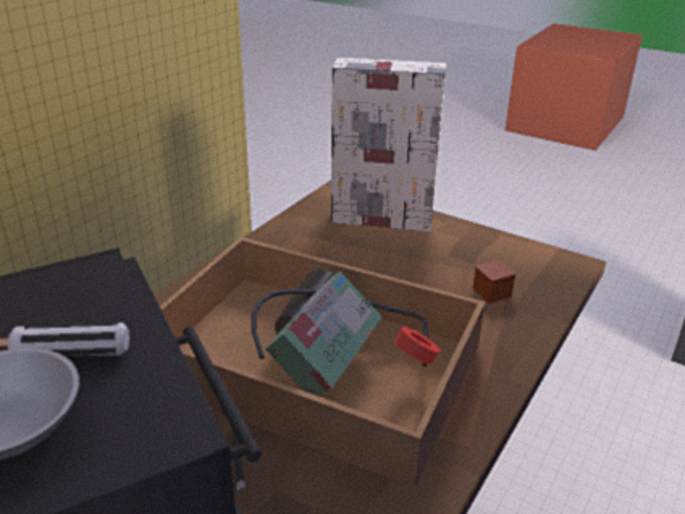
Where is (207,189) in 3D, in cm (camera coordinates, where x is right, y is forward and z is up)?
(-28.5, 142.0, 14.2)

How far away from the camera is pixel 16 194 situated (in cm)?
103.7

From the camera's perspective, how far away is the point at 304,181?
113.96 inches

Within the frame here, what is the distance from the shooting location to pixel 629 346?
6.609 feet

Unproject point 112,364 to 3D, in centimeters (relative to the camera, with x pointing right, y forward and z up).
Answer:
(-16.1, 47.4, -7.5)

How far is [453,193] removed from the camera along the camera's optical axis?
9.259 feet

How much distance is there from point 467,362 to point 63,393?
574 millimetres

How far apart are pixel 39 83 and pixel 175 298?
0.41 m

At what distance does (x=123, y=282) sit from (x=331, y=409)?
292 mm

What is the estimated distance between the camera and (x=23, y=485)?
38.8 centimetres

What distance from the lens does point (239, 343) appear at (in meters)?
0.94

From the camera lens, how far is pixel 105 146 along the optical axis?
1154 mm

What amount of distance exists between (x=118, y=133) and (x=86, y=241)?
19.9 cm

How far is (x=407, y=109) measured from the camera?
109.7 cm

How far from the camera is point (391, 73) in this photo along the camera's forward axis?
42.10 inches

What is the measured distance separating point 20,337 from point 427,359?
0.49 metres

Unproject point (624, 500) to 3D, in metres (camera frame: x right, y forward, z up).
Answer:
(0.627, 1.569, -0.539)
